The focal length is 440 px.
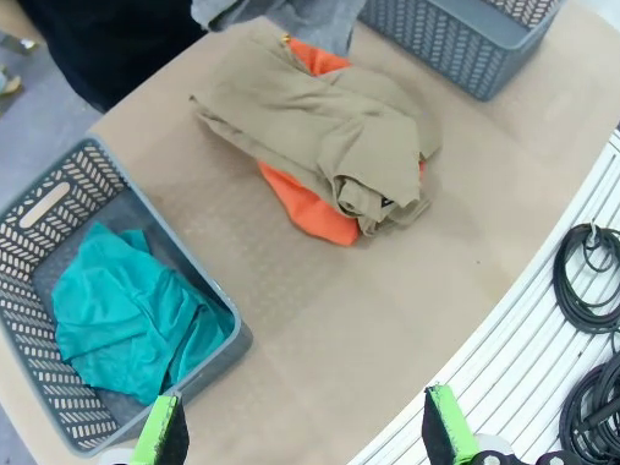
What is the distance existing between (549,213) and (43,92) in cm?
211.7

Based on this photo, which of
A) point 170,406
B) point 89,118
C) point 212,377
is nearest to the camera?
point 170,406

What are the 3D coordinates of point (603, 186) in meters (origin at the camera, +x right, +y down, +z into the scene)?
(0.548, -0.090, 0.697)

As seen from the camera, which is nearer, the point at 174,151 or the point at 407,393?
the point at 407,393

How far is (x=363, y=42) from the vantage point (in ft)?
2.12

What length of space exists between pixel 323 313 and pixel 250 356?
0.10 metres

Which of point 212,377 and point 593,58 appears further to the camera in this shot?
point 593,58

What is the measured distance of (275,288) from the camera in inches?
20.53

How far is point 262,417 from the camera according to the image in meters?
0.47

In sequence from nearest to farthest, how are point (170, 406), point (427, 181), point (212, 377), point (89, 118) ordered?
point (170, 406), point (212, 377), point (427, 181), point (89, 118)

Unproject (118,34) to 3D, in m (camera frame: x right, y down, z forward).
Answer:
(-0.311, -0.328, 0.630)

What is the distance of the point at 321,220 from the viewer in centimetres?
52.2

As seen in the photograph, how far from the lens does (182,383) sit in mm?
382

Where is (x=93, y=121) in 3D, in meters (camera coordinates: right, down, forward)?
(-0.911, -0.478, 1.681)

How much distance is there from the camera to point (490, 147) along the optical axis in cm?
57.2

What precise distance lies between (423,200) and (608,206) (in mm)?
429

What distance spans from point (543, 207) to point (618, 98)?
0.943ft

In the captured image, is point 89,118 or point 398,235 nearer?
point 398,235

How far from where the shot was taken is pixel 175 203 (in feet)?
1.86

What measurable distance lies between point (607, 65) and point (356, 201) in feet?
1.90

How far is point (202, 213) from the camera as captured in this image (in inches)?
21.99

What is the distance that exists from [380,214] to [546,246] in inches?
15.38

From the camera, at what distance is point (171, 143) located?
59.7 cm
